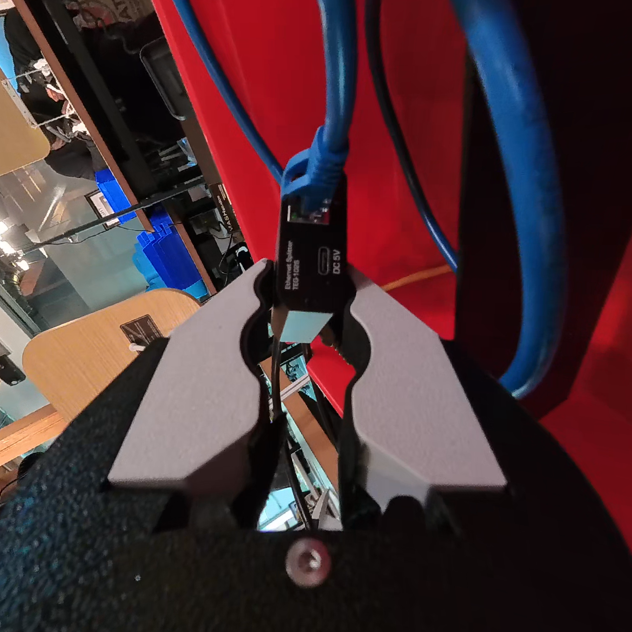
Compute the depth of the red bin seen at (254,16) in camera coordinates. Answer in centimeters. 15.1 centimeters
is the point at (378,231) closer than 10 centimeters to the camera nope
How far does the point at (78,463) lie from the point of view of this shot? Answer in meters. 0.065 meters
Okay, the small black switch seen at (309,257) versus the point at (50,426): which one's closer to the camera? the small black switch seen at (309,257)
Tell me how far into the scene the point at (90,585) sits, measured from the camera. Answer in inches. 1.9 inches
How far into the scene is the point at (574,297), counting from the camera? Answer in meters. 0.135 meters
